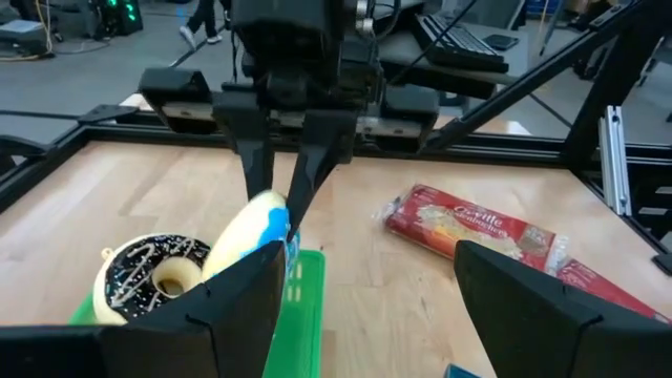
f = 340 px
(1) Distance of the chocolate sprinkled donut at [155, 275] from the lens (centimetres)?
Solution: The depth is 20.8cm.
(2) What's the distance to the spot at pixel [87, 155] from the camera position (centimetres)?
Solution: Depth: 44.6cm.
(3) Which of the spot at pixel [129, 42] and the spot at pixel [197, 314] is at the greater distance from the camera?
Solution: I'd go with the spot at pixel [129, 42].
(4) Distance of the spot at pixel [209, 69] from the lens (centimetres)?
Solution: 324.5cm, roughly.
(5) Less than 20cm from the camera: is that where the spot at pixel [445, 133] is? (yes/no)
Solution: no
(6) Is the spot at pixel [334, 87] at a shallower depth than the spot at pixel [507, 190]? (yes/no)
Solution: yes
